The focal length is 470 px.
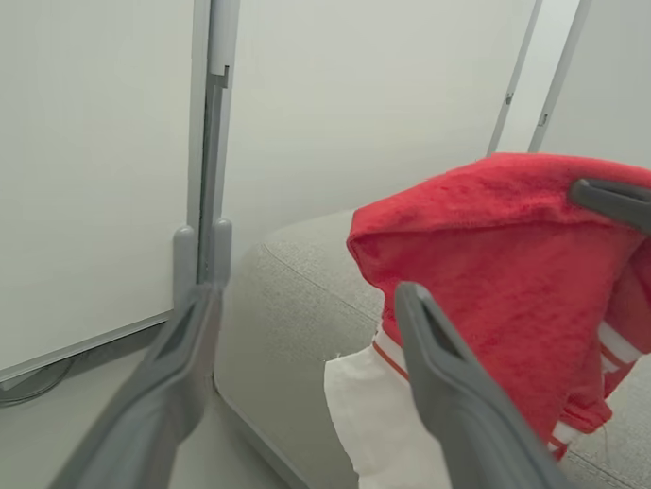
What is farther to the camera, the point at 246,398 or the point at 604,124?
the point at 604,124

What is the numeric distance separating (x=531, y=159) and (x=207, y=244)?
71.6cm

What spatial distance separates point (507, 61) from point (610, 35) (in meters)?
0.263

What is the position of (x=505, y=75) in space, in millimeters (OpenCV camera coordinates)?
(536, -503, 1384)

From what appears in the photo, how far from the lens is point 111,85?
60.8 cm

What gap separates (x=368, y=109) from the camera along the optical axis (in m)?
1.003

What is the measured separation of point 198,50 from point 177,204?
23.8 cm

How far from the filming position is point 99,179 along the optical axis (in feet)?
2.119

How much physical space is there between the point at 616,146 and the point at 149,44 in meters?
1.177

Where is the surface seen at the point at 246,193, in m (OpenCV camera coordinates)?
(-0.146, -0.094, 0.857)

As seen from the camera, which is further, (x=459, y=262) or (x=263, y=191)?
(x=263, y=191)

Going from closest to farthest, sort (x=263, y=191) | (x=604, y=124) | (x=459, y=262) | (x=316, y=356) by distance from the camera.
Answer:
(x=459, y=262)
(x=316, y=356)
(x=263, y=191)
(x=604, y=124)

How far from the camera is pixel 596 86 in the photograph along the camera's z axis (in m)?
1.239

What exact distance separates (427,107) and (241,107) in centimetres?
56.3

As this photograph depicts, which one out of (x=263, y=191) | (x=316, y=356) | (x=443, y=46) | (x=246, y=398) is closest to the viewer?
(x=316, y=356)

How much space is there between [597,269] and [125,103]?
2.046 ft

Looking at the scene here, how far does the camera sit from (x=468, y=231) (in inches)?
8.35

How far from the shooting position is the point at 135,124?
0.654 m

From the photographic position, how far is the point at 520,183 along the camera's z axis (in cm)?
19.7

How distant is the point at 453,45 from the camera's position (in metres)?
1.130

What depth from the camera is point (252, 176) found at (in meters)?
0.849

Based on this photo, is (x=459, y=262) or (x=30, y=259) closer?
(x=459, y=262)

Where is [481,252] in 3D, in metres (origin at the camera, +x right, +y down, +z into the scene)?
(0.072, 0.004, 0.214)
